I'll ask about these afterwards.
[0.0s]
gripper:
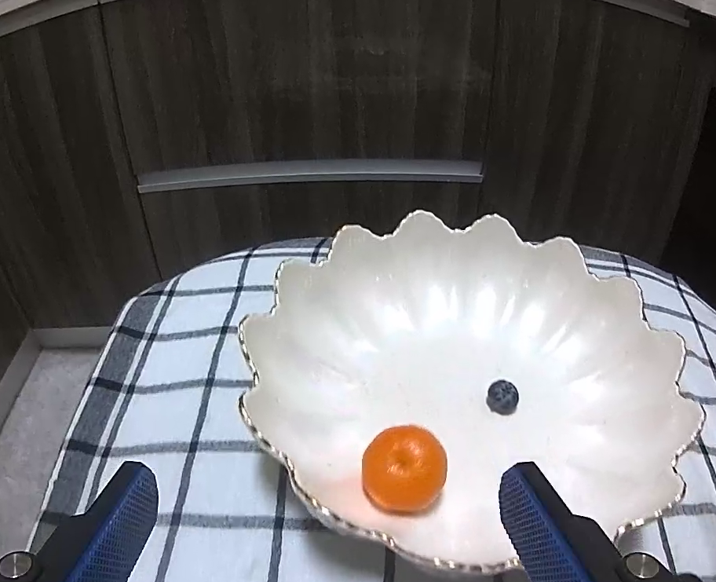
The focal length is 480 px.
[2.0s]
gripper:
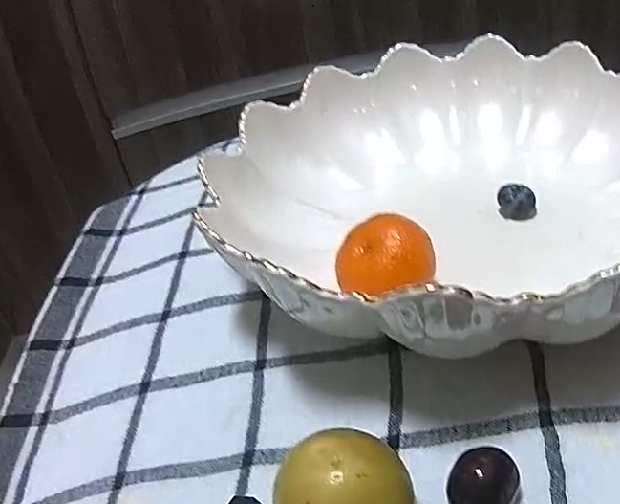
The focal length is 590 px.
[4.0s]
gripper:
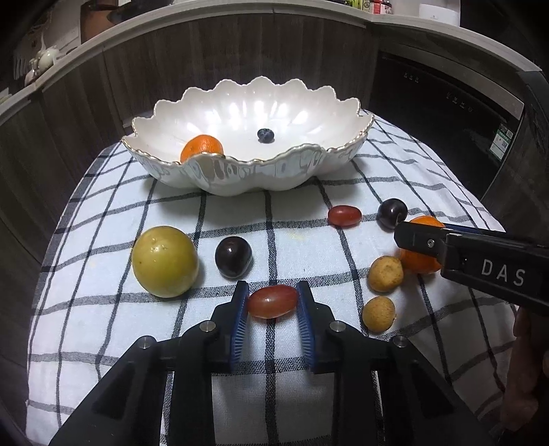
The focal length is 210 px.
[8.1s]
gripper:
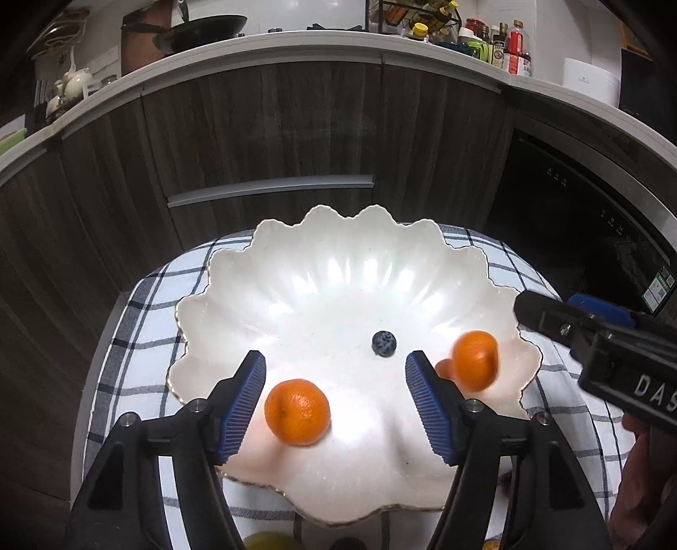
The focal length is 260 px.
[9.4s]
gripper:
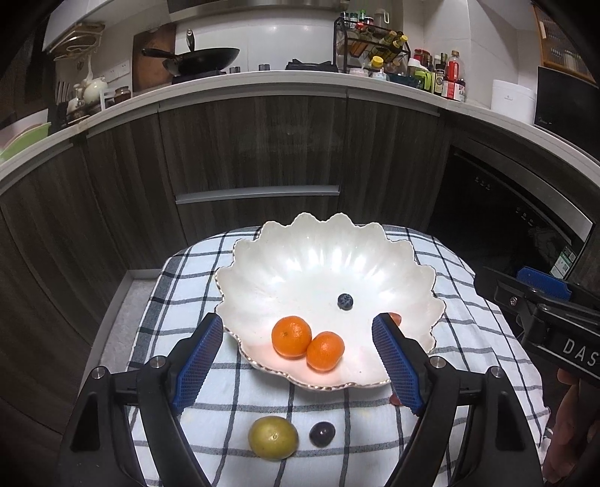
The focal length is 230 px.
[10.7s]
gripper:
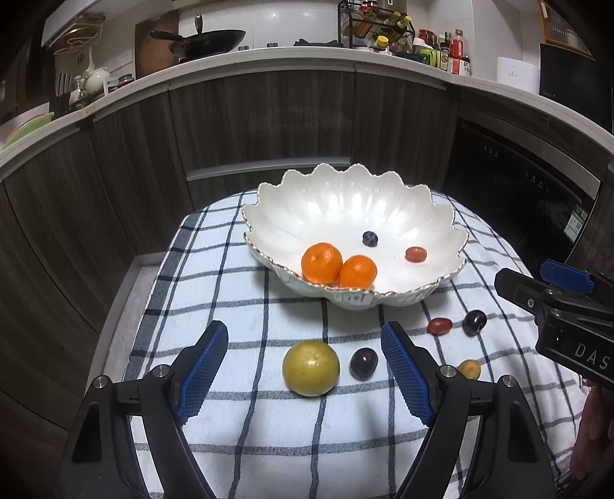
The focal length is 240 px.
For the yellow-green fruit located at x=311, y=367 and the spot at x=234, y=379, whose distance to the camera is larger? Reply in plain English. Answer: It's the spot at x=234, y=379.
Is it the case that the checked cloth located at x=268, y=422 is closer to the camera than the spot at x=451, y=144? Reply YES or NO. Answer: YES
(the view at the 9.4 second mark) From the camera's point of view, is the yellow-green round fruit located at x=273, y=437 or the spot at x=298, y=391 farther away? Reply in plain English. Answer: Probably the spot at x=298, y=391.
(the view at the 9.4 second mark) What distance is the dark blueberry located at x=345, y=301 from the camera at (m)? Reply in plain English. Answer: The camera is 0.300 m from the dark blueberry located at x=345, y=301.
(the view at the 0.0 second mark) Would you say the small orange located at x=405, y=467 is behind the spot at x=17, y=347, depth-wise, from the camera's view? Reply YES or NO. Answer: NO
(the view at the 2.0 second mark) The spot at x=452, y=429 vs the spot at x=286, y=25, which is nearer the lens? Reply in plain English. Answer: Pretty sure it's the spot at x=452, y=429.
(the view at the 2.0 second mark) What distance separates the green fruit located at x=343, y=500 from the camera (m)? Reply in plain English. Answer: 0.163 m.
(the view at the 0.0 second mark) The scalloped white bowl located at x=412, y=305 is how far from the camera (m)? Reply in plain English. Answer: Looks like 0.371 m.
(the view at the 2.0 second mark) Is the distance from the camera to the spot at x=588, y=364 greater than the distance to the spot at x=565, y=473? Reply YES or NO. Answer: YES
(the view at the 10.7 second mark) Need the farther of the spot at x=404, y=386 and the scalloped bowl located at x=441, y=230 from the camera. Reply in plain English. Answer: I'd go with the scalloped bowl located at x=441, y=230.
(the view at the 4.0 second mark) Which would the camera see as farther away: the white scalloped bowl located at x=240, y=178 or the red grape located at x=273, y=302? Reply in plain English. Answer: The white scalloped bowl is the farther one.
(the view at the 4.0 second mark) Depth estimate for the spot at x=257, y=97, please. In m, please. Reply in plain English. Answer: 0.298 m or so.
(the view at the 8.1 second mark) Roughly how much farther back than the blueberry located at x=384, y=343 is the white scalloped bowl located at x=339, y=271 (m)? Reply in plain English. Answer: I'd say 0.066 m.
